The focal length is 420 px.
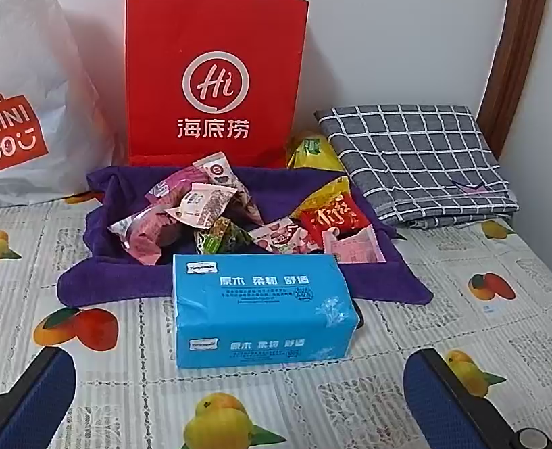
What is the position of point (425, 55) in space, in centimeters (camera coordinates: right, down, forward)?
(27.7, -30.6, 68.1)

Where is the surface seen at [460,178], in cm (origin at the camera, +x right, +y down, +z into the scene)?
(31.9, -8.0, 66.5)

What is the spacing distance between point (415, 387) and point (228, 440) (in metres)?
0.23

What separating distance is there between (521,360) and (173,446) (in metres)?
0.38

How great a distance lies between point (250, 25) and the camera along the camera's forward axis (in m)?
0.47

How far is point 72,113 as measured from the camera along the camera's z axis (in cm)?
44.6

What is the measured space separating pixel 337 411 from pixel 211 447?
0.363 ft

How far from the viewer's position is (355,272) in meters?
0.43

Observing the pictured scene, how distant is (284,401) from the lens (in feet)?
1.07

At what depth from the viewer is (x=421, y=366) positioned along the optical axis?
0.10 m

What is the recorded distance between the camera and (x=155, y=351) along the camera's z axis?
0.35 m

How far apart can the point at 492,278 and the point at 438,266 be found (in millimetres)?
86

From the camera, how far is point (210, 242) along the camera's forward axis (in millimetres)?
417

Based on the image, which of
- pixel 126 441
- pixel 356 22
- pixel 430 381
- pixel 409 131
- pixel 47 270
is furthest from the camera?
pixel 409 131

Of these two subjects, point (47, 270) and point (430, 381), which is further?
point (47, 270)

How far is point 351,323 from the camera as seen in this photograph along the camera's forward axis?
13.63 inches

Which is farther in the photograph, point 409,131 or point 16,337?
point 409,131

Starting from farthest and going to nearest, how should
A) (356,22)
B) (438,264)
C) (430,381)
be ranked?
(356,22)
(438,264)
(430,381)

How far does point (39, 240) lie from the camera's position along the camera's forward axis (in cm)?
43.5

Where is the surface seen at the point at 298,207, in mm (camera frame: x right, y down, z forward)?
(29, -21, 535)

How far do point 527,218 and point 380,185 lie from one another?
0.40 meters

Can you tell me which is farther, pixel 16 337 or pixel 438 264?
pixel 438 264

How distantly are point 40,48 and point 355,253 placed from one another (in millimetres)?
419
